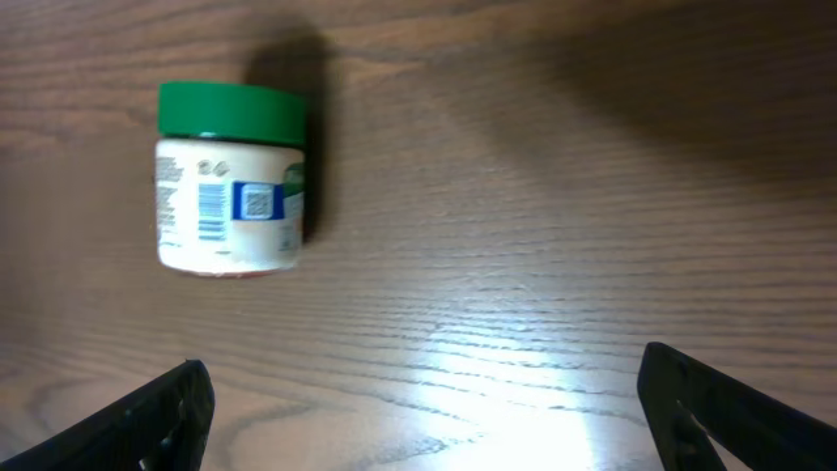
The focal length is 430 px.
Is the gap between the gripper fingertips and the container at <230, 170> larger than 8 in, measured in a straight line?
[A] Yes
[B] No
B
hey, is the gripper to the right of the barcode at <211, 191> right now?
[A] No
[B] Yes
B
Quick question: up or down in the image to get the gripper closer to the barcode at <211, 191>?
[A] up
[B] down
A
i'm wondering: would 7 in forward leave the fingertips short of the barcode at <211, 191>?
[A] No
[B] Yes
A
